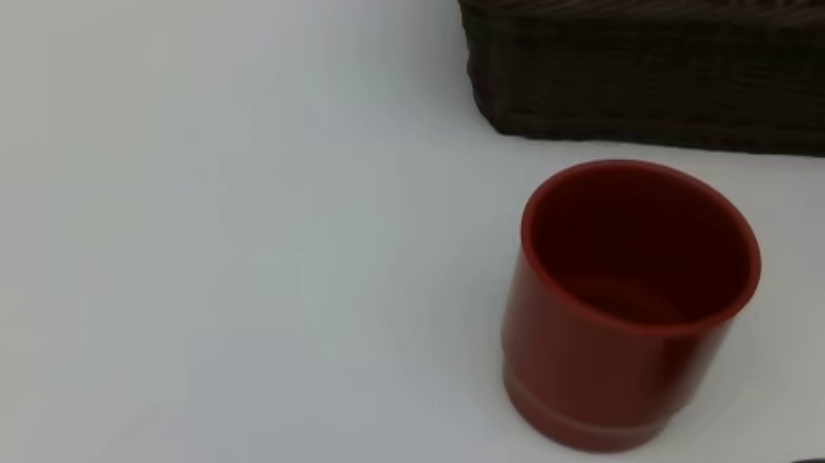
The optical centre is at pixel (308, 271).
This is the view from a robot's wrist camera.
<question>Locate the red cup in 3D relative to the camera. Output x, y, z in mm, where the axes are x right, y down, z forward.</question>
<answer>(131, -2, 423)</answer>
